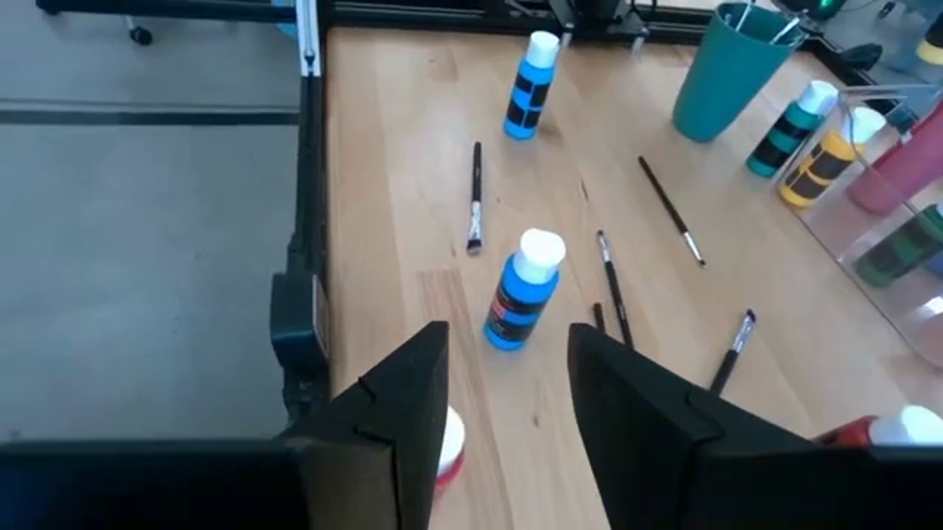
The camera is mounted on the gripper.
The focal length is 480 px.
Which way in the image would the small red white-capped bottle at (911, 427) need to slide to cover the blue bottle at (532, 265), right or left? Left
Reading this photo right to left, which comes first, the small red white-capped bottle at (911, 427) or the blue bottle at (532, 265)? The small red white-capped bottle
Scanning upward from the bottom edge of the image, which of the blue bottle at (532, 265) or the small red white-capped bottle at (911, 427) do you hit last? The blue bottle
